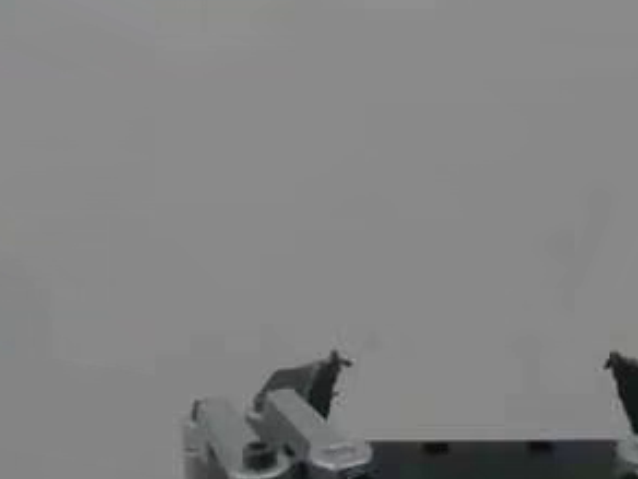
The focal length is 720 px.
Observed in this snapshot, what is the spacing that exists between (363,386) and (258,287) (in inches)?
4.94

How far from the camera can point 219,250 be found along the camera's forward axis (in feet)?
2.16

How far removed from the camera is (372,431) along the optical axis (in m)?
0.63

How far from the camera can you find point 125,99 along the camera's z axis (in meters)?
0.67

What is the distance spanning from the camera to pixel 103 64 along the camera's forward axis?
677 mm

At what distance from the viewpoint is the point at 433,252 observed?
60.9cm

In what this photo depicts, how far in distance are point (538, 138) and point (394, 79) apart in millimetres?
134

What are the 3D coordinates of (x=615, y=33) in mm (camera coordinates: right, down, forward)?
(245, -170, 559)

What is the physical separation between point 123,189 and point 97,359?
0.508ft

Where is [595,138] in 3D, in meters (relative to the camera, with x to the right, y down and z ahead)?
(0.229, -0.083, 0.567)

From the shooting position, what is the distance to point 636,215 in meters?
0.56

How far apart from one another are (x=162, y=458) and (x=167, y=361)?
0.275 ft

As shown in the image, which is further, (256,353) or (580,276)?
(256,353)

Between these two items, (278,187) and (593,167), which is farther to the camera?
(278,187)

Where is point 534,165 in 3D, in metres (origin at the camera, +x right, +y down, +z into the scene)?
(0.181, -0.062, 0.583)

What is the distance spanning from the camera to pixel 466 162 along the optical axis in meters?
0.60

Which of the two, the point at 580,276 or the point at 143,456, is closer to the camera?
the point at 580,276

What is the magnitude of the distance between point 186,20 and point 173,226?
18.2 cm

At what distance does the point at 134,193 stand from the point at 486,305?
328 mm

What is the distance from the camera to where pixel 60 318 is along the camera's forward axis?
2.292ft

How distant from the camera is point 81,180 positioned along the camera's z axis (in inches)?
27.07
